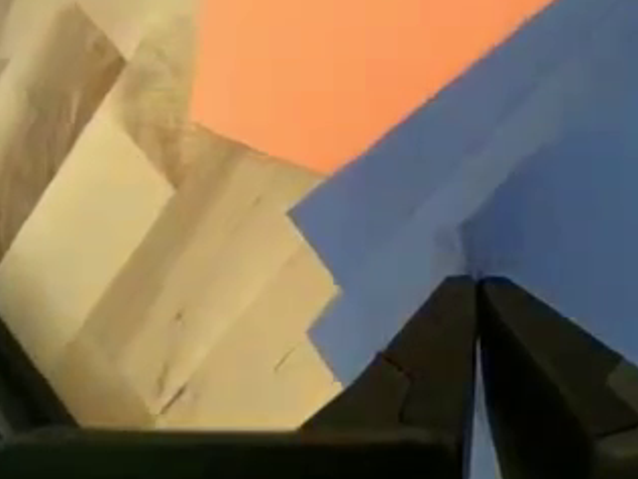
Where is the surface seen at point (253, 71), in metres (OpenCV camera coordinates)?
(-0.021, -0.055, 0.215)

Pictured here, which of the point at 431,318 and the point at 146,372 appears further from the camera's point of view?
the point at 146,372

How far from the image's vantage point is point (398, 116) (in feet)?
0.632

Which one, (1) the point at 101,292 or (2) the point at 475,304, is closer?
(2) the point at 475,304

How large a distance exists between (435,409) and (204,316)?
0.592ft

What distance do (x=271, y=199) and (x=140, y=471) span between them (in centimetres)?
18.2

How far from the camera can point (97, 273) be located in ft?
0.851

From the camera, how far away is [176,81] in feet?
0.755

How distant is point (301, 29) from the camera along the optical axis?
20.5cm

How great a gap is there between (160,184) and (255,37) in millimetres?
63

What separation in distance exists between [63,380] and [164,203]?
90 millimetres

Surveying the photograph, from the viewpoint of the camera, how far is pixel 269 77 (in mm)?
212

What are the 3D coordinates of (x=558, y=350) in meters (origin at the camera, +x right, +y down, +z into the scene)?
(0.028, 0.013, 0.075)

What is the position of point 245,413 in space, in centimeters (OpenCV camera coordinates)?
(-2.4, 5.9, 23.3)

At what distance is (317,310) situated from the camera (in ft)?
0.702

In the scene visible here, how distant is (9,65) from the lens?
10.63 inches

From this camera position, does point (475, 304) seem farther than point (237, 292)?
No

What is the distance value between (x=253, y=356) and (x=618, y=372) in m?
0.170

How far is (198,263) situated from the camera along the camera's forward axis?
0.771 feet

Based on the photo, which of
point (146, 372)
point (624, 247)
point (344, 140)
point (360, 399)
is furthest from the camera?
point (146, 372)

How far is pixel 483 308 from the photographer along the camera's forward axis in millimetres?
92

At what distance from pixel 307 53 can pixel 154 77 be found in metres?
0.061

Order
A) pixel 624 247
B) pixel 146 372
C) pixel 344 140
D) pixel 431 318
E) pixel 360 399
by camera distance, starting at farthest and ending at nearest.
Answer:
pixel 146 372, pixel 344 140, pixel 624 247, pixel 431 318, pixel 360 399
